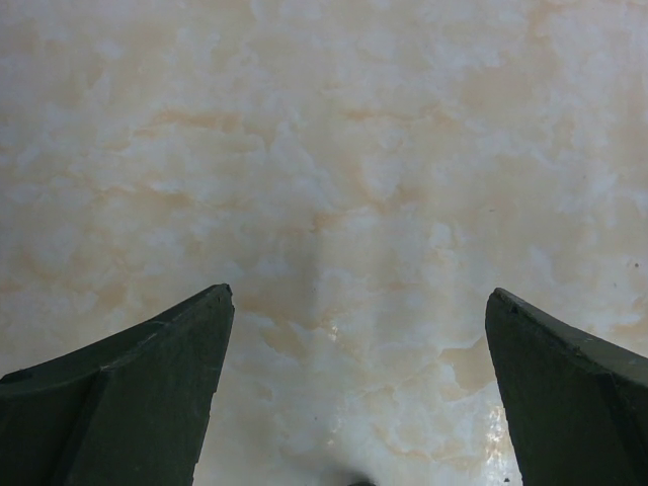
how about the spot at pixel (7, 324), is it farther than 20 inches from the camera No.
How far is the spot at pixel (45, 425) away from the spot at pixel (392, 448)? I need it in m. ~0.215 meters.
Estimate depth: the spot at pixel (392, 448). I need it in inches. ~9.6 inches.
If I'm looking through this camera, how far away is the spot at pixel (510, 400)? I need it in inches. ~4.8 inches.
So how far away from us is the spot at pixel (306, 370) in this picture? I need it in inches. ~9.8 inches.
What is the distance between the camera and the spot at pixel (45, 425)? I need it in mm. ~66 millimeters.
